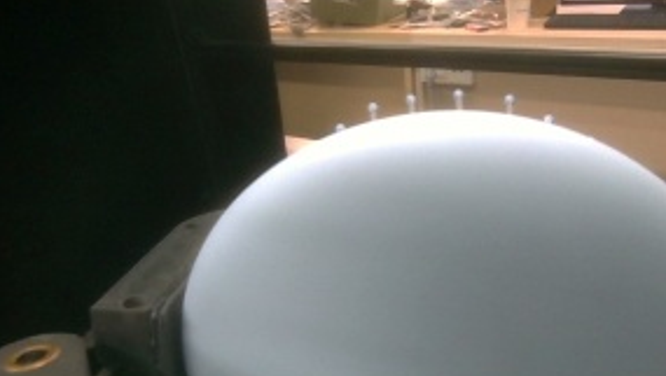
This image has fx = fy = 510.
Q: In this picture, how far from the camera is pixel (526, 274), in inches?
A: 2.4 in.
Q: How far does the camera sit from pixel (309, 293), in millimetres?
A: 66 mm.
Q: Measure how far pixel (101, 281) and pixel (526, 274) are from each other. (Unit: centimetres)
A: 147.9 cm.
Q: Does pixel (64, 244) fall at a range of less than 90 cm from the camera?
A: No.
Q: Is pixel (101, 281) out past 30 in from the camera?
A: Yes.
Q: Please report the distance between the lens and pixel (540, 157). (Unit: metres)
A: 0.065 m.
